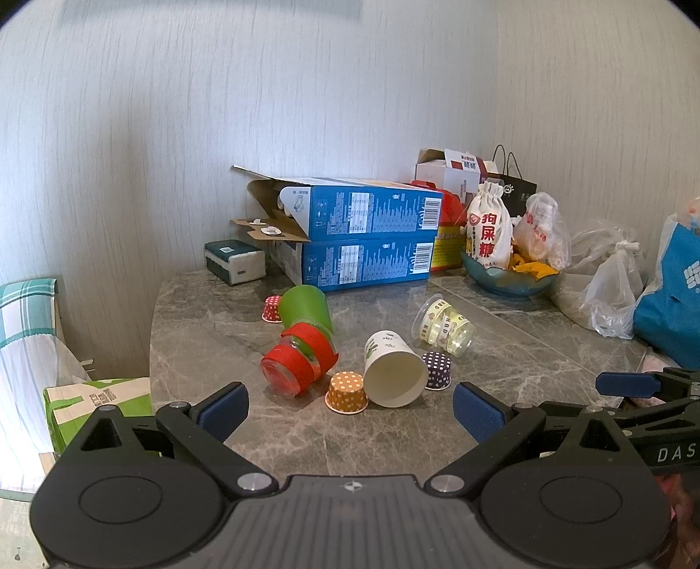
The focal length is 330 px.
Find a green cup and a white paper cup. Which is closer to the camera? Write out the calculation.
Green cup: pixel (302, 303), depth ≈ 44.3 cm
White paper cup: pixel (394, 372), depth ≈ 34.0 cm
Depths: 34.0 < 44.3
Closer to the camera: white paper cup
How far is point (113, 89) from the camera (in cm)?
44.4
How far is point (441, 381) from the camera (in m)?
0.383
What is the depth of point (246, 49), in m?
0.558
